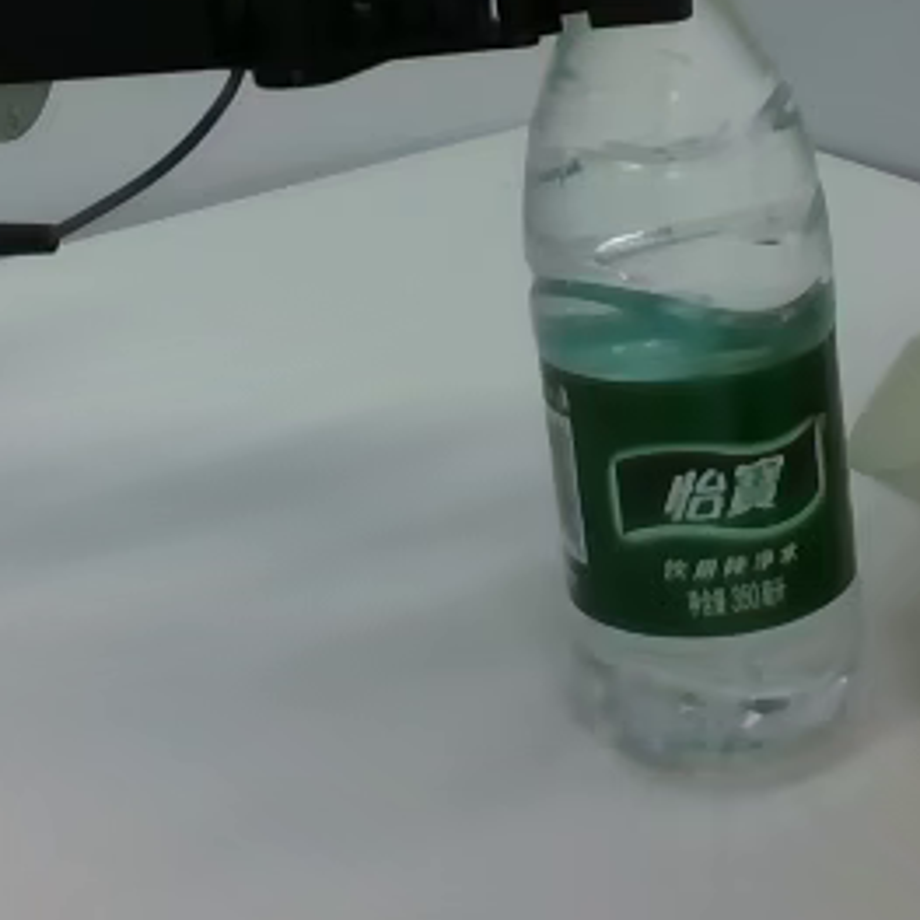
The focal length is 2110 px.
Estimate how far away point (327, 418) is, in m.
0.648
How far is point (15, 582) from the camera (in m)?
0.566
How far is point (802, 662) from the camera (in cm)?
41.0
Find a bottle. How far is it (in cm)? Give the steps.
Location: (680, 225)
Edge pixels: (533, 318), (829, 291)
Size in pixels = √((829 − 533)² + (318 − 291)²) = 297 px
True size ≈ 5.6 cm
Depth = focal length × true size / size in pixels = 2110 × 5.6 / 297 = 39.8 cm
